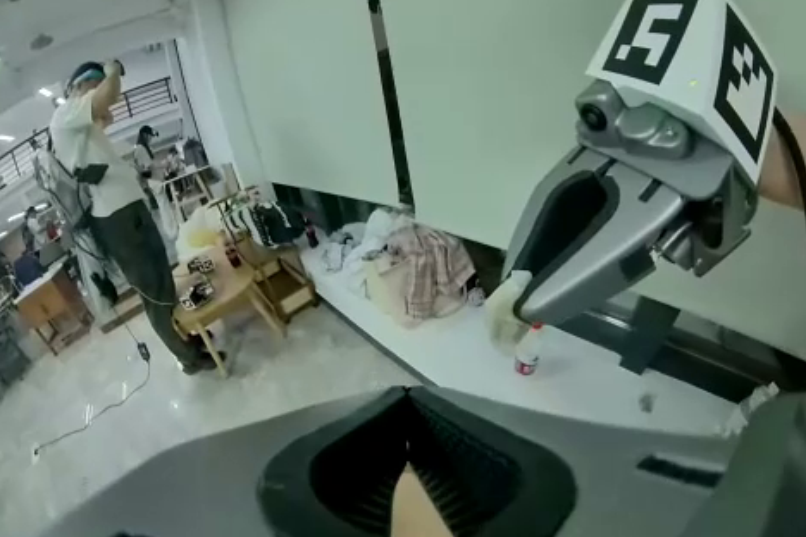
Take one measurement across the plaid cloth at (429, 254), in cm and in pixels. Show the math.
Real size ~ 25.5 cm
Endpoints: (420, 225), (441, 294)
Size in the image = sqrt((441 - 420)**2 + (294 - 225)**2) = 72 px
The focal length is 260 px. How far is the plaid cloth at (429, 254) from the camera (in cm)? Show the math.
Depth = focal length * real size / size in the image = 260 * 25.5 / 72 = 92.1 cm
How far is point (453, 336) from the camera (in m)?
0.891
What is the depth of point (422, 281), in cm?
84.8
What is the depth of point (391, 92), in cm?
76.3
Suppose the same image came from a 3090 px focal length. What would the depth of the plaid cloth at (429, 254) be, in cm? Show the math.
Depth = focal length * real size / size in the image = 3090 * 25.5 / 72 = 1094.4 cm
